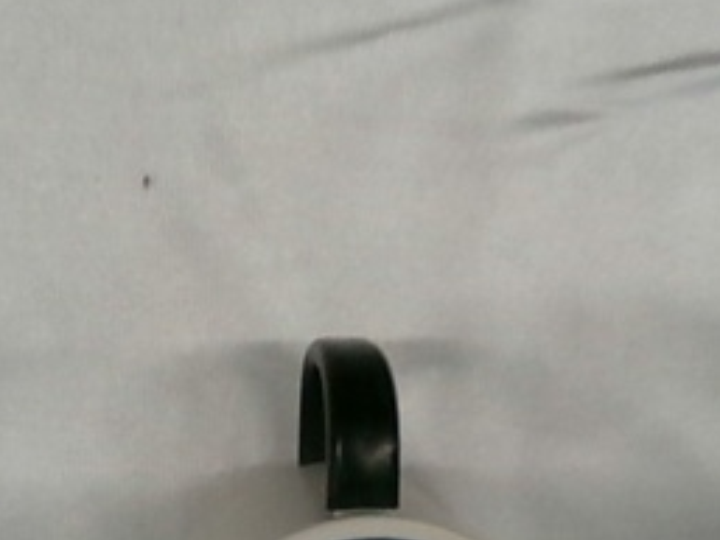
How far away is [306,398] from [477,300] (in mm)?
66

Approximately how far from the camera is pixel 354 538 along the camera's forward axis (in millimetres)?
217

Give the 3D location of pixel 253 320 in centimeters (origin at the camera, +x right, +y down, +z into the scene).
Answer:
(-2.9, 1.4, 30.0)

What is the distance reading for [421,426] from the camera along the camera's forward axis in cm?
30.8

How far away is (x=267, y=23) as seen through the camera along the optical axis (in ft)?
0.976

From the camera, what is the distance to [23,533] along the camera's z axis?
0.292 meters

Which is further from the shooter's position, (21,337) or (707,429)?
(707,429)

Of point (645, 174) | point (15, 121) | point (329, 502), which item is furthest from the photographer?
point (645, 174)

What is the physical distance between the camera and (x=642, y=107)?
315 mm

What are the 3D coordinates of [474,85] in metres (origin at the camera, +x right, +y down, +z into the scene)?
(0.032, -0.051, 0.307)

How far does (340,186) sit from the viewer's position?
0.992 ft

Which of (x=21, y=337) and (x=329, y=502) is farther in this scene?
(x=21, y=337)

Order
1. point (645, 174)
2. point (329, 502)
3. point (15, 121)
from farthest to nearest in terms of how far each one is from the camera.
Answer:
point (645, 174)
point (15, 121)
point (329, 502)

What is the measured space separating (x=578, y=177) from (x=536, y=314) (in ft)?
0.135

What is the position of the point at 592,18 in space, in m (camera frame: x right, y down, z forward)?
(0.066, -0.071, 0.312)

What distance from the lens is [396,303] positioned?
0.306m

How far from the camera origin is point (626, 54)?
314 mm

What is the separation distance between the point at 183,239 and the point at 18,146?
49 millimetres

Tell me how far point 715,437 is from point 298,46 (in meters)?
0.168

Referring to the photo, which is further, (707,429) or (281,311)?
(707,429)

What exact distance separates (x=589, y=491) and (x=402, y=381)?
2.60 inches

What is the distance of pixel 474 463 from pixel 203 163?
0.375 ft

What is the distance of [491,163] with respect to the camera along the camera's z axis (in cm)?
30.9
